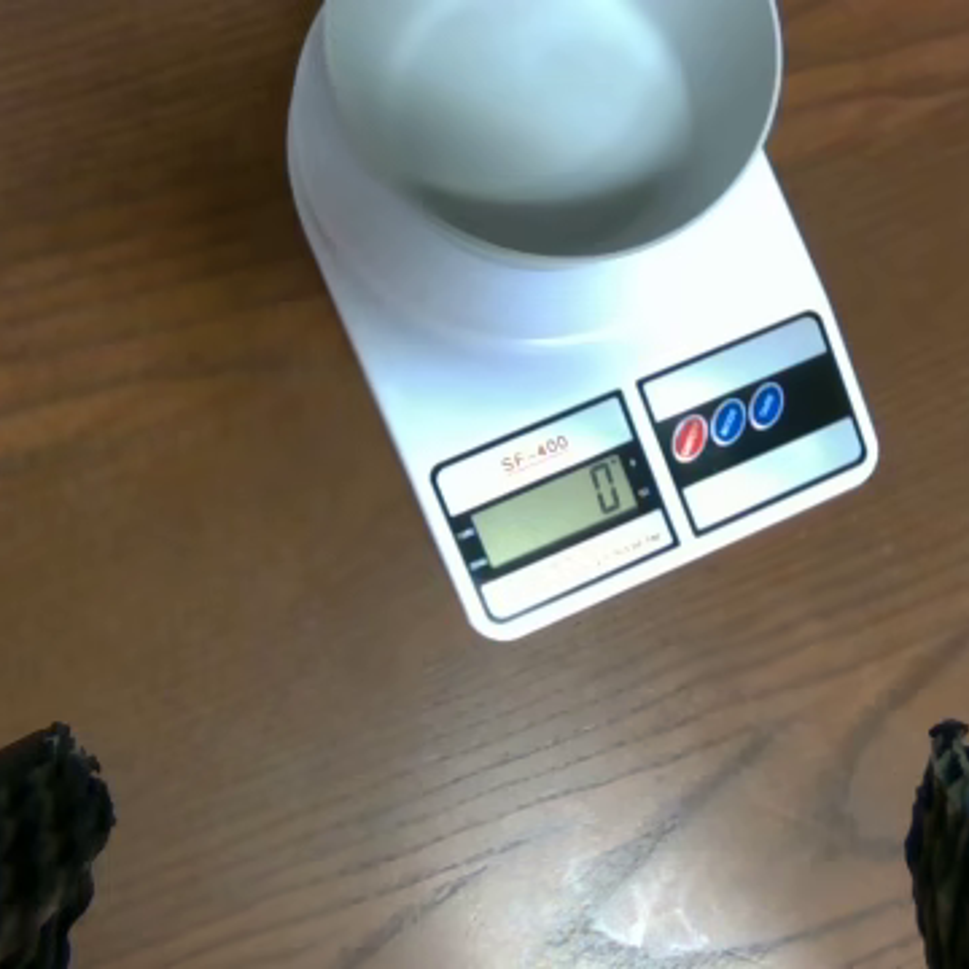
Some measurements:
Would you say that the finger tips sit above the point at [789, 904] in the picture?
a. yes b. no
a
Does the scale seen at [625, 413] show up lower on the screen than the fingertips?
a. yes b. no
b
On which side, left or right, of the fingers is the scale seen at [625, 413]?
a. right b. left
a
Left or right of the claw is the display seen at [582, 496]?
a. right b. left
a
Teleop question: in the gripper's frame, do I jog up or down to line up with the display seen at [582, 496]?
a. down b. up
a
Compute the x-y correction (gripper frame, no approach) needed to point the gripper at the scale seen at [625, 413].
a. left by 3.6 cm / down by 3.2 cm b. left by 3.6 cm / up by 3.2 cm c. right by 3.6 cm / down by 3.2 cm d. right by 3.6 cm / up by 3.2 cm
c
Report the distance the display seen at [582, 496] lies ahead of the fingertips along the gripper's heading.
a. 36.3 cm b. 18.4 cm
b
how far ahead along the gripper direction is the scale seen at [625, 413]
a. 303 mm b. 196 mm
b
